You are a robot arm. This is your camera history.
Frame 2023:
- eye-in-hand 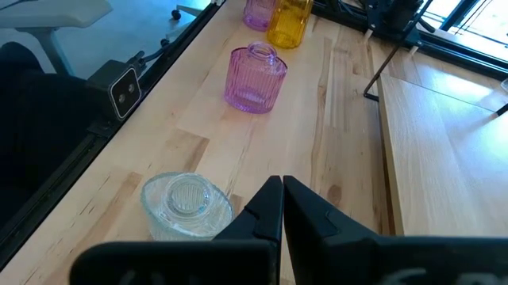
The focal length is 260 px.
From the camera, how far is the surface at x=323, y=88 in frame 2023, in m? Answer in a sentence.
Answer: Looking through the camera, the surface at x=323, y=88 in frame 2023 is about 0.414 meters away.
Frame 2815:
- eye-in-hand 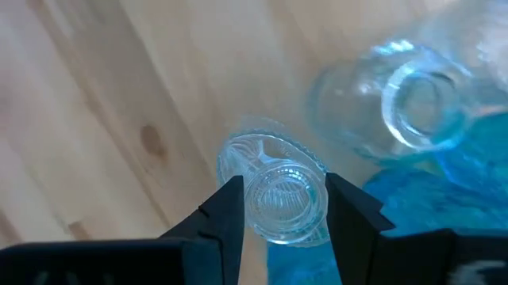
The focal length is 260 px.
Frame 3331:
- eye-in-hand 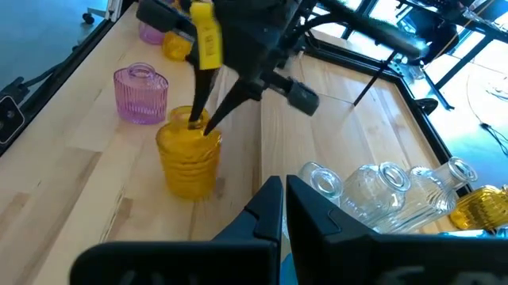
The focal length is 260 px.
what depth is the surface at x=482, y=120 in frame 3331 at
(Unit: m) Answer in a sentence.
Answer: The distance from the camera to the surface at x=482, y=120 in frame 3331 comes out to 2.921 meters.
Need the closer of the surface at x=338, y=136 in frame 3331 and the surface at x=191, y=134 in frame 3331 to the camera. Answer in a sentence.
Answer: For the surface at x=338, y=136 in frame 3331 versus the surface at x=191, y=134 in frame 3331, closer to the camera is the surface at x=191, y=134 in frame 3331.
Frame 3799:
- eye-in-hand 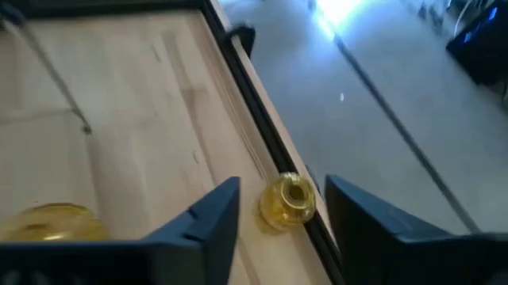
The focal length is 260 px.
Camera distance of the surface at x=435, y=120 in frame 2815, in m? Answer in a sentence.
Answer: The camera sees the surface at x=435, y=120 in frame 2815 at a depth of 0.100 meters.
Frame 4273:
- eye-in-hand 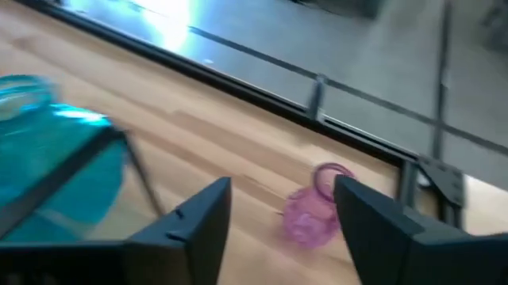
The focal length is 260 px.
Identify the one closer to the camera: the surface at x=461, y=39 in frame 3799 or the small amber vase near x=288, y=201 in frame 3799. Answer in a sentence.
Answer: For the surface at x=461, y=39 in frame 3799 versus the small amber vase near x=288, y=201 in frame 3799, closer to the camera is the small amber vase near x=288, y=201 in frame 3799.
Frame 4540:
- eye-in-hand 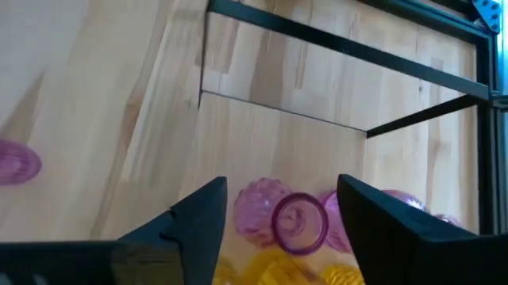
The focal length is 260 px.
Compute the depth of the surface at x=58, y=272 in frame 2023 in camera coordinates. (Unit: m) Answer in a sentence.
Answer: The depth of the surface at x=58, y=272 in frame 2023 is 0.194 meters.
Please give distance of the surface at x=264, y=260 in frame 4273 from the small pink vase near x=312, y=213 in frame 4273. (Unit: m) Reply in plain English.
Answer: Straight-line distance, the surface at x=264, y=260 in frame 4273 to the small pink vase near x=312, y=213 in frame 4273: 0.081 meters.
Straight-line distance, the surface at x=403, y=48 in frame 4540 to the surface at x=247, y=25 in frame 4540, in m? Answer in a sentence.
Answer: From the surface at x=403, y=48 in frame 4540 to the surface at x=247, y=25 in frame 4540 it is 0.253 meters.
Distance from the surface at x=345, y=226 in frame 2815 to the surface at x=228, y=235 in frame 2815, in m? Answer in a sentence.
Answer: Taking depth into account, the surface at x=228, y=235 in frame 2815 and the surface at x=345, y=226 in frame 2815 are 0.035 meters apart.
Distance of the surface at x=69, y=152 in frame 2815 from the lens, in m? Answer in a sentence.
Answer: The estimated depth of the surface at x=69, y=152 in frame 2815 from the camera is 0.234 meters.
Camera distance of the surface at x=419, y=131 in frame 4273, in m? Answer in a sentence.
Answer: The surface at x=419, y=131 in frame 4273 sits 1.636 meters from the camera.
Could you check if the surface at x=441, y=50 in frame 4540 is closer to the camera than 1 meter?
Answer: yes
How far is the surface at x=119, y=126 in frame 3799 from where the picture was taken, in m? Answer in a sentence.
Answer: The scene depth at the surface at x=119, y=126 in frame 3799 is 0.367 meters.
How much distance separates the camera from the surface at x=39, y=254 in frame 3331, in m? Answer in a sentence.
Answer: In camera coordinates, the surface at x=39, y=254 in frame 3331 has a depth of 0.245 meters.
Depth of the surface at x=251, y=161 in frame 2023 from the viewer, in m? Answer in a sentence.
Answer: Along the camera's viewing axis, the surface at x=251, y=161 in frame 2023 is 0.297 meters out.
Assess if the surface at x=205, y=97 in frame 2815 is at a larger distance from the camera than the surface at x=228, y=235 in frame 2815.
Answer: yes
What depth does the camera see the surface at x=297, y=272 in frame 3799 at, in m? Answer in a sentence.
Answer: The range from the camera to the surface at x=297, y=272 in frame 3799 is 0.325 meters.
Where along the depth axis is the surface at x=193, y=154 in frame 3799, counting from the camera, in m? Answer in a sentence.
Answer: The range from the camera to the surface at x=193, y=154 in frame 3799 is 0.371 meters.
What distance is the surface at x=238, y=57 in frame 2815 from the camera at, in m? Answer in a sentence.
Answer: The surface at x=238, y=57 in frame 2815 appears at a camera distance of 0.185 meters.
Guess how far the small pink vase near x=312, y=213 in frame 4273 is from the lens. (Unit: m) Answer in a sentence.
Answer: Relative to the camera, the small pink vase near x=312, y=213 in frame 4273 sits at a depth of 0.237 meters.
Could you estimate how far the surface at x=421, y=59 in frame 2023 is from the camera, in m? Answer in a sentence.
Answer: The depth of the surface at x=421, y=59 in frame 2023 is 0.566 meters.
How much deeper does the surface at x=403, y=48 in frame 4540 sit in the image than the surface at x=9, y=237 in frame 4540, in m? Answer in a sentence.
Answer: The depth offset of the surface at x=403, y=48 in frame 4540 relative to the surface at x=9, y=237 in frame 4540 is 0.164 meters.
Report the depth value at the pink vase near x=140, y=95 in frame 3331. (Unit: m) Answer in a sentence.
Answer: The pink vase near x=140, y=95 in frame 3331 sits 0.345 meters from the camera.
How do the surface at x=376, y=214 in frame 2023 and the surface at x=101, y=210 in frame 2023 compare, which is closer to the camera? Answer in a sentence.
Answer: Weighing the surface at x=376, y=214 in frame 2023 against the surface at x=101, y=210 in frame 2023 for camera distance, the nearer is the surface at x=101, y=210 in frame 2023.
